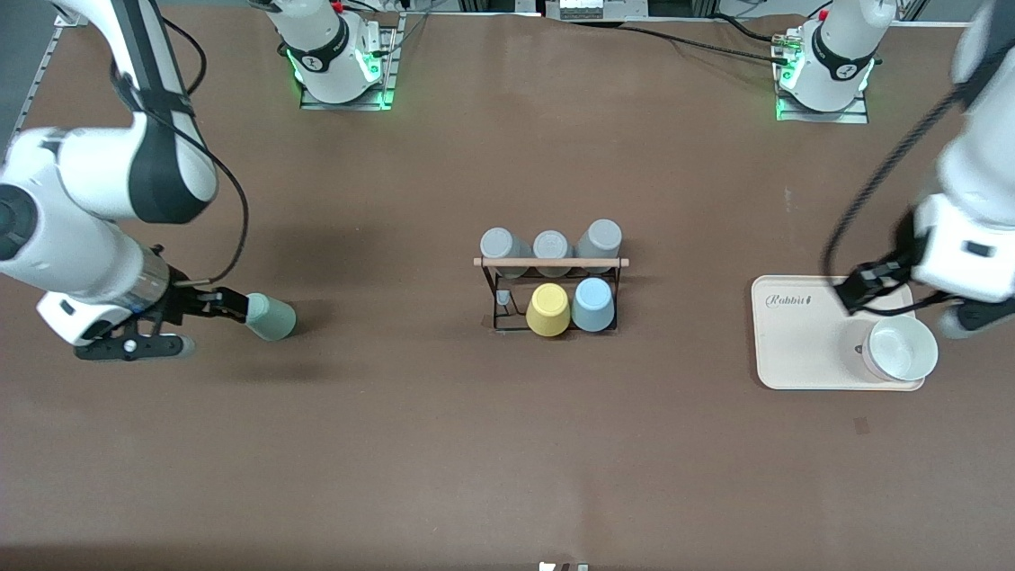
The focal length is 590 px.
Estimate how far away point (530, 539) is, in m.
0.98
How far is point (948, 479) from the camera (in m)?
1.02
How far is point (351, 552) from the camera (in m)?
0.98
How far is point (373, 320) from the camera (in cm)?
111.2
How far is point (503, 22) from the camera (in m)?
1.33
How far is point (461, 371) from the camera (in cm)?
107.9
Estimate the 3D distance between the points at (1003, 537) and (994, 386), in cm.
26.2
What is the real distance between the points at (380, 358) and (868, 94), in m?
1.16
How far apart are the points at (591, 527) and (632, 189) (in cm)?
65.7
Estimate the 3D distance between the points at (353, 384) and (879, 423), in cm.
95.2
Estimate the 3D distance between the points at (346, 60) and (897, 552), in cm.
137.6
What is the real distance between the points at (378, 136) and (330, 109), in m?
0.14
